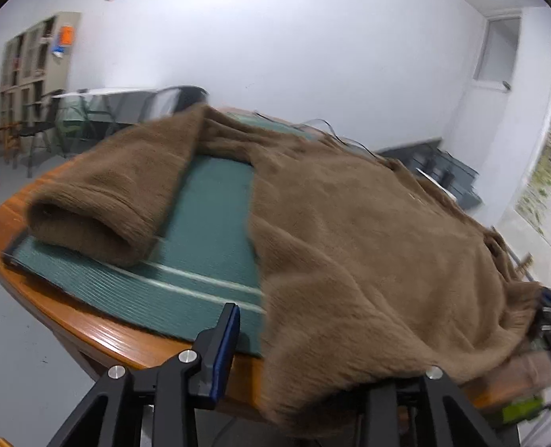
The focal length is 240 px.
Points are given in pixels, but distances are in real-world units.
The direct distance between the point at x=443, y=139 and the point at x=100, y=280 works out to 283.3 cm.
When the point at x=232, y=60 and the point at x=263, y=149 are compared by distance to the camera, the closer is the point at x=263, y=149.
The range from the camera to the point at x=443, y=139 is 202.0 cm.
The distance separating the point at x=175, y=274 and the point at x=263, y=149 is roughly 24.2 cm.
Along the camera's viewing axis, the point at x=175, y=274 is 14.6 cm out.
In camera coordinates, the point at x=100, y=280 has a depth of 11.7 cm.
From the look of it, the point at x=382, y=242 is 23.4 cm from the camera.
